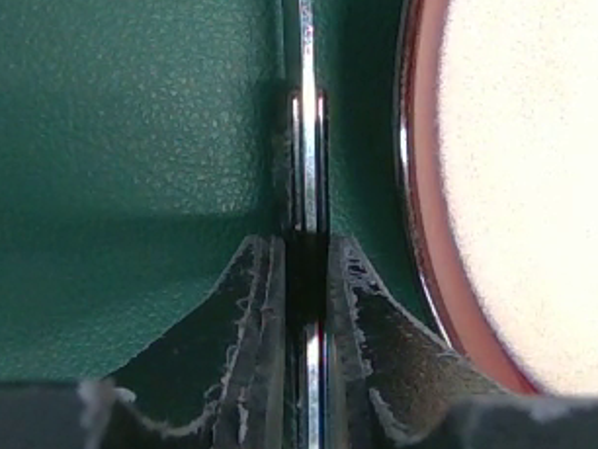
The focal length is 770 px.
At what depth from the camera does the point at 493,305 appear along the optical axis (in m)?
0.169

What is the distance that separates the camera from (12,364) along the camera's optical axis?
14.4 cm

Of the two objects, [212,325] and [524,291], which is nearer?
[212,325]

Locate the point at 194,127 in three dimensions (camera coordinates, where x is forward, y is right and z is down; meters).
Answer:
(0.149, -0.020, -0.019)

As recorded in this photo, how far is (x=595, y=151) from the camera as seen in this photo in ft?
0.568

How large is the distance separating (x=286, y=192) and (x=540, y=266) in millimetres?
62

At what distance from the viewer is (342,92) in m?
0.158

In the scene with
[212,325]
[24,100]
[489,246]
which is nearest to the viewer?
[212,325]

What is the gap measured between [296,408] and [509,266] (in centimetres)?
5.7

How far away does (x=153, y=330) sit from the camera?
152mm

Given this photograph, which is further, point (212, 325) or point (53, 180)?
point (53, 180)

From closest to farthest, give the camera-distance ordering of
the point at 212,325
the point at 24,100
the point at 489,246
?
the point at 212,325 < the point at 24,100 < the point at 489,246

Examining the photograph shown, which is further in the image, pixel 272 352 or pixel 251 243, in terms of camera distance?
pixel 251 243

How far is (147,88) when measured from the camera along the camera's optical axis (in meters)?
0.144

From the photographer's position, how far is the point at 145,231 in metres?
0.149

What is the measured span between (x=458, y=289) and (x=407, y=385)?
0.083 m

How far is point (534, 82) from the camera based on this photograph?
164 mm

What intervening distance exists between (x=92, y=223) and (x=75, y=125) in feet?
0.061

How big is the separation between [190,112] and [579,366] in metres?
0.108

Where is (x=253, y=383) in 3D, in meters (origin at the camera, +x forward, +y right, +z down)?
(0.084, -0.005, 0.017)

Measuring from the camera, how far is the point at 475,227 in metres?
0.164

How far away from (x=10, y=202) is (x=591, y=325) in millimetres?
130

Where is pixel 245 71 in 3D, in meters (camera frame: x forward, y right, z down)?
(0.150, -0.011, -0.030)
